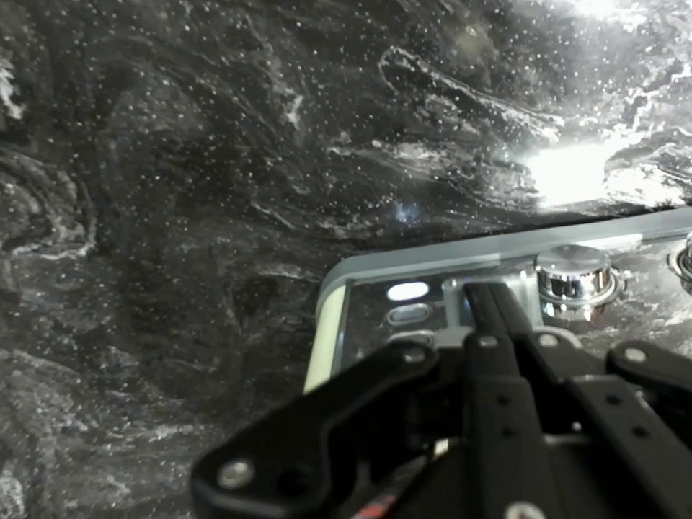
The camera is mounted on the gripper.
> Can you tell how far the point at (417, 84) is from the camera? (in cm)
22 centimeters
> Compare the point at (113, 215) with the point at (536, 466): which one is closer to the camera?
the point at (536, 466)
> Say whether the point at (68, 166) is located less than 40 centimeters from the camera that shot this. Answer yes or no.
yes
> Along the viewing direction, how far away is the point at (468, 219)? (in cm)
25 centimeters
> camera to the point at (10, 151) distance pls
(in cm)
25 centimeters
